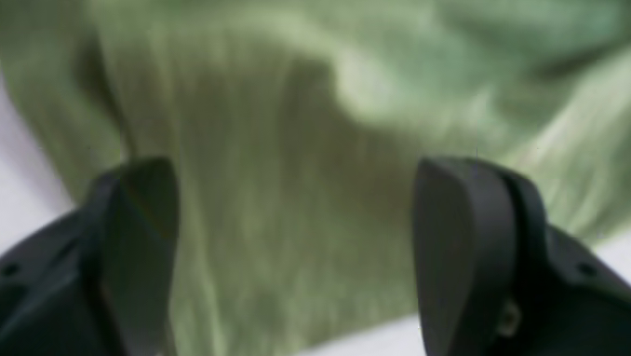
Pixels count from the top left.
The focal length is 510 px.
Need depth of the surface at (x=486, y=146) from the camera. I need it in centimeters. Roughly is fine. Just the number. 20
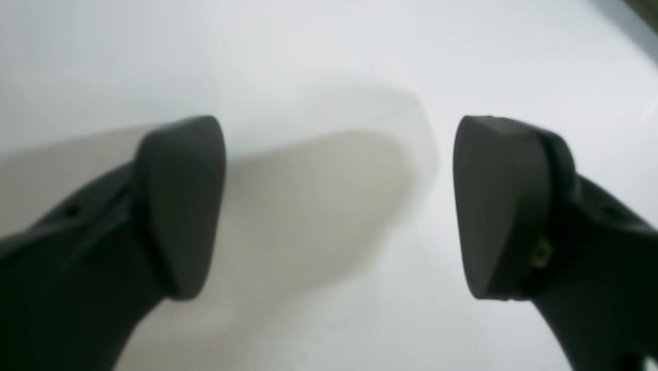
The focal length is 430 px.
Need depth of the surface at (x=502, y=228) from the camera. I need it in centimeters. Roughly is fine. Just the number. 8
